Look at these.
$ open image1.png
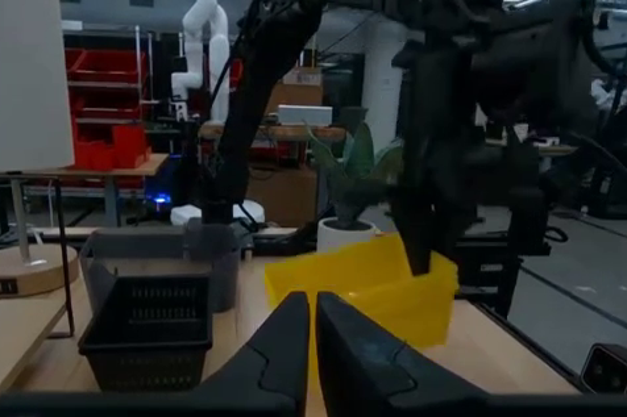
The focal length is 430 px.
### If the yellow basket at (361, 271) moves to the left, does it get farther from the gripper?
No

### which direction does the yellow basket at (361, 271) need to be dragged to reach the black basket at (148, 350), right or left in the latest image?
Left

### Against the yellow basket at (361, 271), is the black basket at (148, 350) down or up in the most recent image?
Down

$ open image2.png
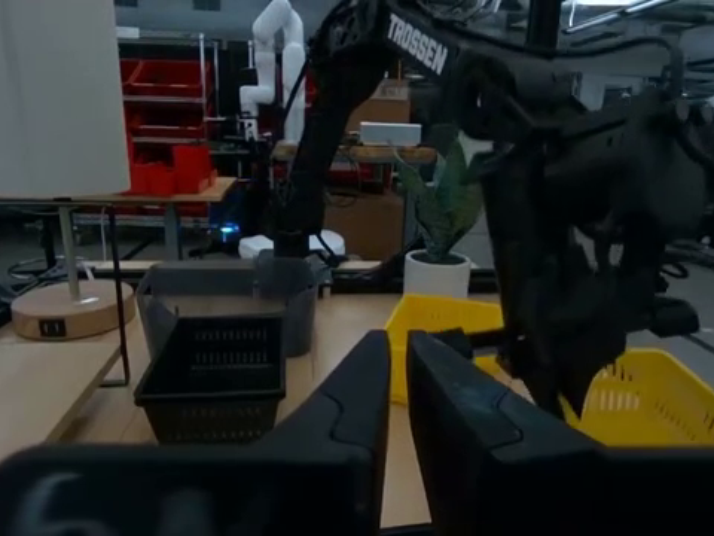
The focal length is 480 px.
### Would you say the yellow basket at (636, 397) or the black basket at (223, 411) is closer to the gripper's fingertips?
The black basket

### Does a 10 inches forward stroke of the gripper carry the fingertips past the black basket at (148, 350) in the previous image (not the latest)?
Yes

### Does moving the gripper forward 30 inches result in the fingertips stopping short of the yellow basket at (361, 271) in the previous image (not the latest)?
No

